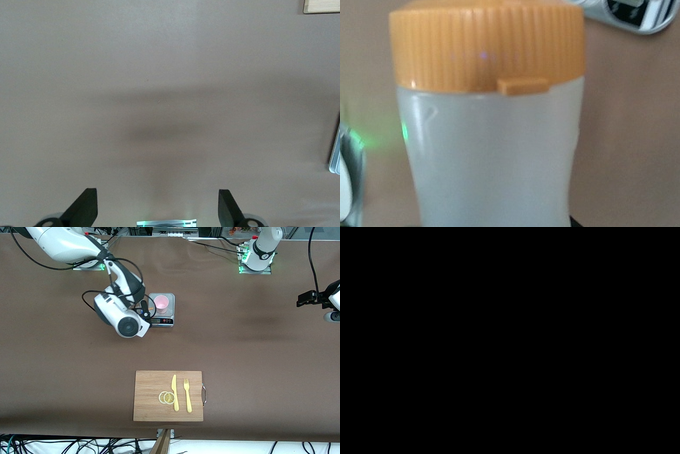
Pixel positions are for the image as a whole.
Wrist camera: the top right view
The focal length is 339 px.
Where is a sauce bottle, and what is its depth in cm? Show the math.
Pixel: (489, 162)
Opposite edges: (396, 83), (583, 83)
Size in the image = 583 − 396 = 187 px
Real size ≈ 4.9 cm
Depth = focal length × real size ÷ size in the image = 339 × 4.9 ÷ 187 = 8.9 cm
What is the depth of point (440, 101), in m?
0.08
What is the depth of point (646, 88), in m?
0.26
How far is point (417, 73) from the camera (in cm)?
7.9
